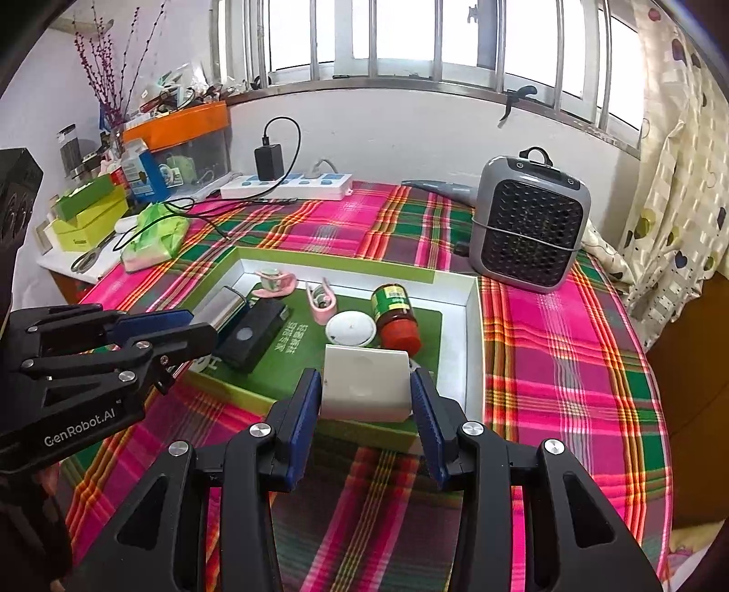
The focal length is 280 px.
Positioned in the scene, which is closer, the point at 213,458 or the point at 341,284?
the point at 213,458

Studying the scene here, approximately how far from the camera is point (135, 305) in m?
0.257

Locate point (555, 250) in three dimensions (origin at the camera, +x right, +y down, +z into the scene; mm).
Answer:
(185, -53, 218)

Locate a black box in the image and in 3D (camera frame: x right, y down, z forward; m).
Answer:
(253, 333), at (-0.082, 0.020, 0.198)

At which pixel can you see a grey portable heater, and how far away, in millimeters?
[531,228], 221 millimeters

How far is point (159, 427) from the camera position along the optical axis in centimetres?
15.7

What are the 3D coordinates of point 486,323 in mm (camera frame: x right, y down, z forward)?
(110, 15, 233)

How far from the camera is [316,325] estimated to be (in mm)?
233

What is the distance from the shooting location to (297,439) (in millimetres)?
75

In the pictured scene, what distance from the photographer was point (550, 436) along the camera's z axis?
5.96 inches

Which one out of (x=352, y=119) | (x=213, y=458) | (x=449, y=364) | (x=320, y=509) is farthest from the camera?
(x=352, y=119)

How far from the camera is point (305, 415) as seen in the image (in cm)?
8.7

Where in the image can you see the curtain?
(674,182)

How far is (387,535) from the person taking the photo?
118 mm

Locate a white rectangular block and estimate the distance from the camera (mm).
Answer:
(364, 383), 115 mm

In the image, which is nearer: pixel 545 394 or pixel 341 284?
pixel 545 394

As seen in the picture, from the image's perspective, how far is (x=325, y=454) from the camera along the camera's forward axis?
0.156 meters

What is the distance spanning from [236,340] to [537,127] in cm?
66.7

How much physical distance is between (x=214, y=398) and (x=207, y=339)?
0.071 meters

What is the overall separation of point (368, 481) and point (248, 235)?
12.86 inches

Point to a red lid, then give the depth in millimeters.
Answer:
[400,337], 188 millimeters

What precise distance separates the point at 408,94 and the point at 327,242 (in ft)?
1.368
